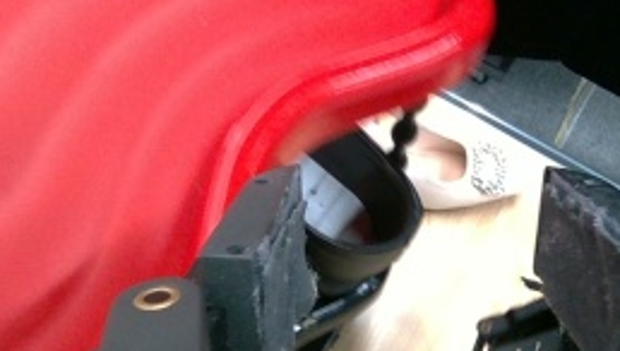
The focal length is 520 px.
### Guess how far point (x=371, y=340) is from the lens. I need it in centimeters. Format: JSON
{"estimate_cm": 43.6}

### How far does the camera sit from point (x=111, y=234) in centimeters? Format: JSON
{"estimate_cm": 15.5}

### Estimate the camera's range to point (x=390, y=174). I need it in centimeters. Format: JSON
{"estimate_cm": 37.2}

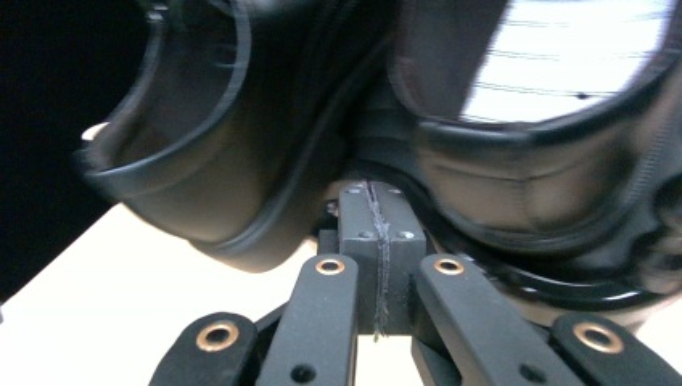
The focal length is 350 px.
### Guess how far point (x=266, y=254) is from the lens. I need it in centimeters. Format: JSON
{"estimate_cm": 18.1}

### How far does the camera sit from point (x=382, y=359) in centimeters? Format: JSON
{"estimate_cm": 23.9}

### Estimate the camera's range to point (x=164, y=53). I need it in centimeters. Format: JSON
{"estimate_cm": 18.2}

